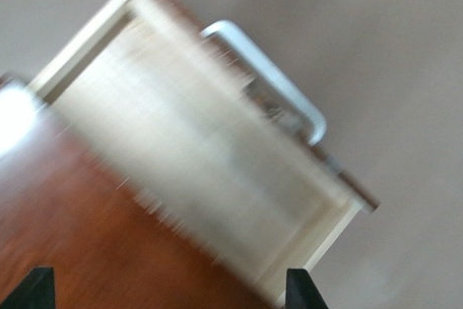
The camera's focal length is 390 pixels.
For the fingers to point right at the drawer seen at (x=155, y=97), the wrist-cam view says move up.
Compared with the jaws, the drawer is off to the left.
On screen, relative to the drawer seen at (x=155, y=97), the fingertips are lower.
